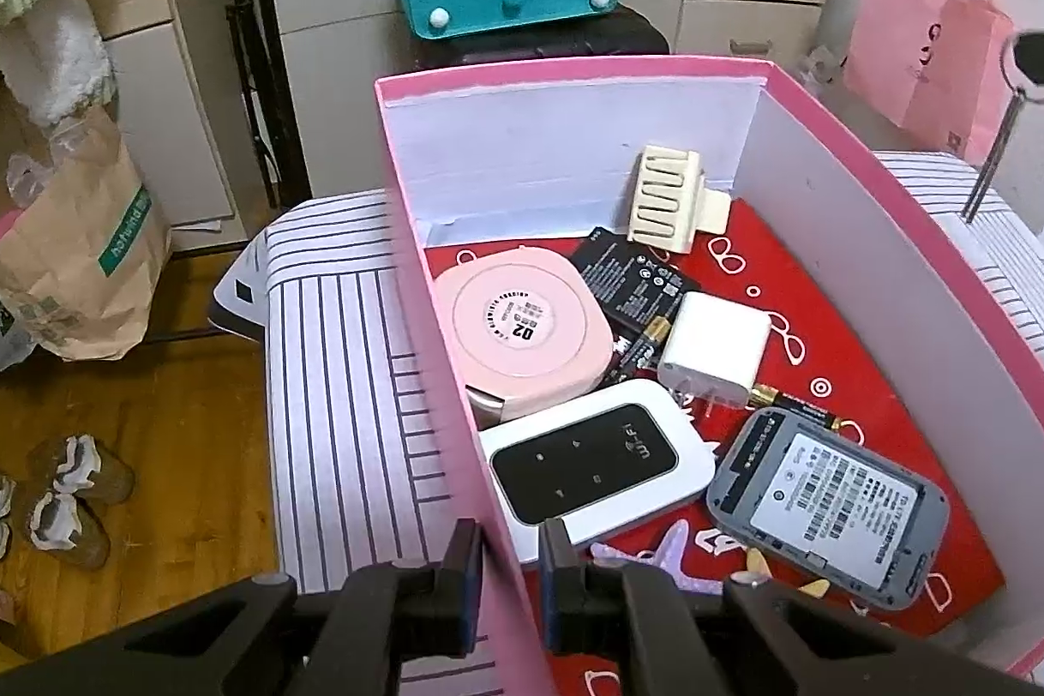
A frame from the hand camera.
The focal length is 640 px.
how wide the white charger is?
4.3 centimetres.
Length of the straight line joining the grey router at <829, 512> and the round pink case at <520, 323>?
14.9 centimetres.
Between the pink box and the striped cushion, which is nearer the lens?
The pink box.
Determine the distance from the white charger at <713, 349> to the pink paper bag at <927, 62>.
91.9 centimetres.
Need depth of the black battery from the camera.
31.2 centimetres.
